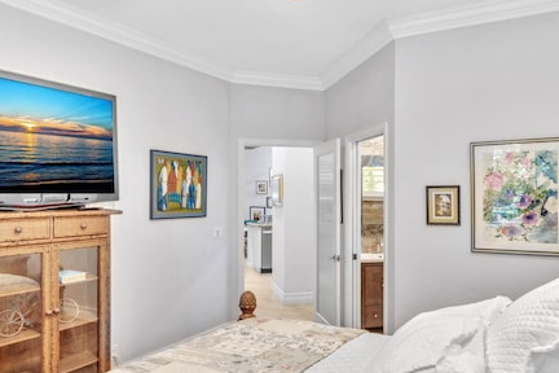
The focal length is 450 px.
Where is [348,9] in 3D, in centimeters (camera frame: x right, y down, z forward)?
(47, -119, 308)

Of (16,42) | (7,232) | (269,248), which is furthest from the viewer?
(269,248)

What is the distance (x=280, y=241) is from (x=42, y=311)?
12.7ft

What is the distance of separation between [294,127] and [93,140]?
208 centimetres

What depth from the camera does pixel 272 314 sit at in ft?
17.7

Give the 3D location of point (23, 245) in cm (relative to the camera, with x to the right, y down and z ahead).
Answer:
(-139, 32, 252)

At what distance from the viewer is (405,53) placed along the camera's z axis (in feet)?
10.6

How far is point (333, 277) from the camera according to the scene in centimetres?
420

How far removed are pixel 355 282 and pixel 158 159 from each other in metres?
2.01

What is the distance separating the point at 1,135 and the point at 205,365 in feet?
6.26

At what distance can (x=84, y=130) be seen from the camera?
3144 mm

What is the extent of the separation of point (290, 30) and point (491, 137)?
166 cm

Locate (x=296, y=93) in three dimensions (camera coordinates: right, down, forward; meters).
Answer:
(0.19, -0.95, 4.70)

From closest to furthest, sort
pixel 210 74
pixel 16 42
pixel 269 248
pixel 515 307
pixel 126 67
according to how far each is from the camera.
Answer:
pixel 515 307
pixel 16 42
pixel 126 67
pixel 210 74
pixel 269 248

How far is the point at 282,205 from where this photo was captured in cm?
613

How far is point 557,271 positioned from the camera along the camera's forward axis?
270 cm

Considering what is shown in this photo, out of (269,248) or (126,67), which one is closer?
(126,67)

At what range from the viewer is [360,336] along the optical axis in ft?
7.32

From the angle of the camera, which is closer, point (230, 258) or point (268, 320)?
point (268, 320)

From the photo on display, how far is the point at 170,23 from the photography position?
340 cm

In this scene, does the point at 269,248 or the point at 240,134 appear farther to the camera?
the point at 269,248

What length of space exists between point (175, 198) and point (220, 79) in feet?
4.27

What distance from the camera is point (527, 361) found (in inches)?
40.2
